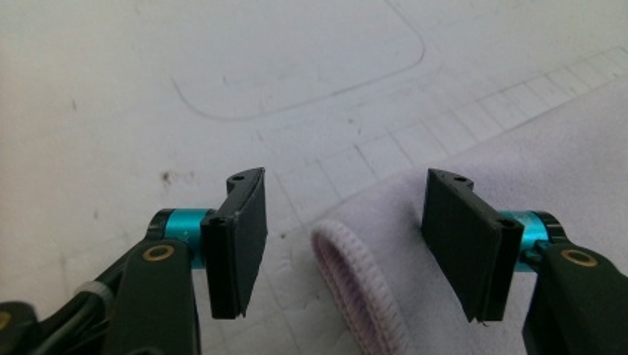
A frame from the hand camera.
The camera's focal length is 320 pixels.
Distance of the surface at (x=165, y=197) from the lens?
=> I'd estimate 12.4 centimeters.
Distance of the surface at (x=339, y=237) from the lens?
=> I'd estimate 8.8 centimeters.
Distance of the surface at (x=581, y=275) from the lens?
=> I'd estimate 6.0 centimeters.
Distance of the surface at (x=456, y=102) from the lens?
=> I'd estimate 17.1 centimeters.
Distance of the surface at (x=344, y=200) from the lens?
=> I'd estimate 13.2 centimeters.
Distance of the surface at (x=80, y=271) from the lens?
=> I'd estimate 10.6 centimeters.
